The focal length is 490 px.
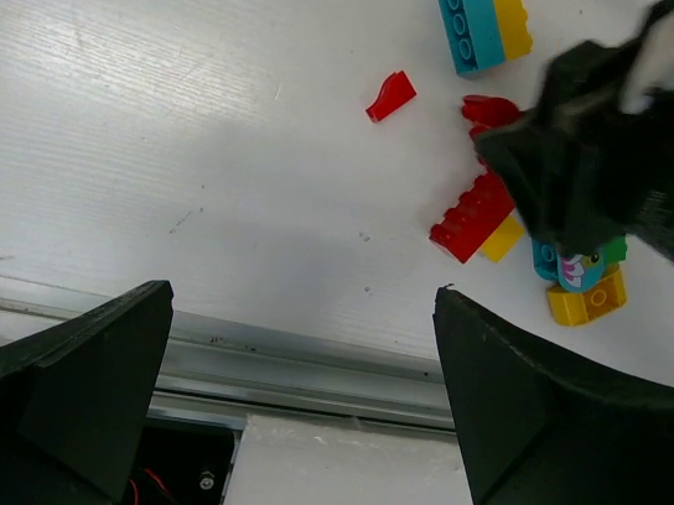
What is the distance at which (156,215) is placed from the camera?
0.316m

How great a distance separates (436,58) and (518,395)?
0.962 ft

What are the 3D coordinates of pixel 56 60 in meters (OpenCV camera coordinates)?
(-0.168, -0.115, 0.280)

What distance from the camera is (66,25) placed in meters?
0.277

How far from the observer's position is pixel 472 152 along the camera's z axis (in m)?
0.356

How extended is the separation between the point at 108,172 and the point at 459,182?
242 mm

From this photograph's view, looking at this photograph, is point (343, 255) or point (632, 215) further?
point (343, 255)

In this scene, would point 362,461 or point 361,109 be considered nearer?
point 361,109

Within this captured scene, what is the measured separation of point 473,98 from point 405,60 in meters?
0.057

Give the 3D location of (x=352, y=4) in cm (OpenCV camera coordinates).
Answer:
(1.0, -16.1, 31.1)

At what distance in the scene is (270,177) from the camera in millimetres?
327

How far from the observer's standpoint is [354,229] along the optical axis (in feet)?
1.149

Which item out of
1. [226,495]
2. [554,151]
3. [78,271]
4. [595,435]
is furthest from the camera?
[226,495]

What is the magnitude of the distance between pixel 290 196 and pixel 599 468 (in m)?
0.285

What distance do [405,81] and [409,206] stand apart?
87 millimetres

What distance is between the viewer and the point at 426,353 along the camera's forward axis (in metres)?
0.391

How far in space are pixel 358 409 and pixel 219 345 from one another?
0.421 feet

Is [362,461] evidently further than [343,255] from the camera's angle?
Yes

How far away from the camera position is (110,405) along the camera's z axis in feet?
0.353

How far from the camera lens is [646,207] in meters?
0.179

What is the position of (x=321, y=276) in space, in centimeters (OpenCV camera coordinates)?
(-1.1, 1.7, 35.4)

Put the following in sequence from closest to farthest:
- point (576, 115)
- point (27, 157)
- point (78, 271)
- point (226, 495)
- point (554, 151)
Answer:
point (576, 115) < point (554, 151) < point (27, 157) < point (78, 271) < point (226, 495)

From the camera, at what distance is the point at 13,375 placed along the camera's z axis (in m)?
0.075
